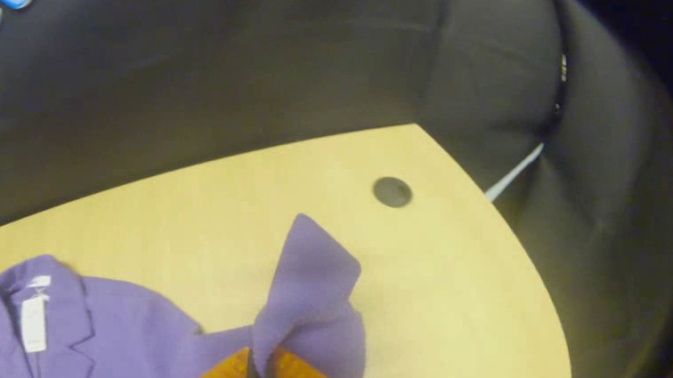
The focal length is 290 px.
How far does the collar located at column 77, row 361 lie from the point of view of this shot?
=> 14.4 cm.
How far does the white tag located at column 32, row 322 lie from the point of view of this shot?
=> 16.4 cm.
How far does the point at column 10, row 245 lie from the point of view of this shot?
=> 25.3 cm.
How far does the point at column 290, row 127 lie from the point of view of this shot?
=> 45.7 cm.
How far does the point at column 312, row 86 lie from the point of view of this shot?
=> 41.3 cm.
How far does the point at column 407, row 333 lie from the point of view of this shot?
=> 24.2 cm.
